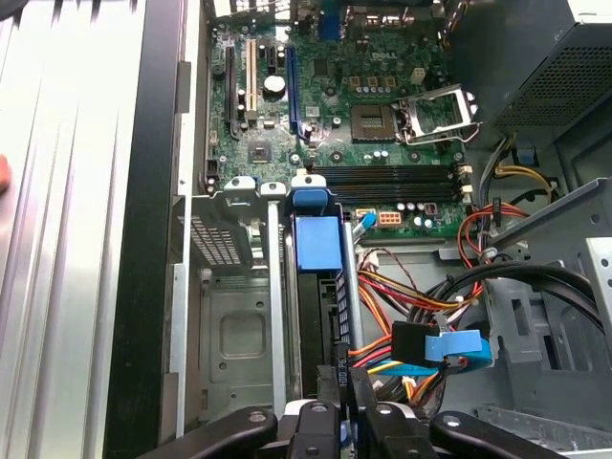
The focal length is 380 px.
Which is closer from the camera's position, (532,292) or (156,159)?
(156,159)

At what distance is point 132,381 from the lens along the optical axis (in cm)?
14.1

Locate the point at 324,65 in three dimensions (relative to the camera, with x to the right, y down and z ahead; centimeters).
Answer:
(1.9, -17.5, 39.1)

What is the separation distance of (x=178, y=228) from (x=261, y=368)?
7.11 inches

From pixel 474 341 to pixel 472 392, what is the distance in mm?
203

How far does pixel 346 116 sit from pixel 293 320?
0.26m

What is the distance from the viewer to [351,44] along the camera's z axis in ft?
1.32

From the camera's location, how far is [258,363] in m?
0.31

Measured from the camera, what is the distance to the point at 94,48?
0.40m

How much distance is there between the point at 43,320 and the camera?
12.22 inches

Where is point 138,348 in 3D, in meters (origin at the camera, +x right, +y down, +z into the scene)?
(-0.065, 0.044, 0.145)

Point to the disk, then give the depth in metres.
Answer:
(317,286), 0.179 metres

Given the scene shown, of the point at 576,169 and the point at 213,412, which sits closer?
the point at 213,412

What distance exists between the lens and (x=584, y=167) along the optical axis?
1.167ft

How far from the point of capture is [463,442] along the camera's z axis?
0.323ft

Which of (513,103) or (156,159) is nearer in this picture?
(156,159)

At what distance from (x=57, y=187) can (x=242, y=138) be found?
6.98 inches

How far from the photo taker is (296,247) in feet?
0.59
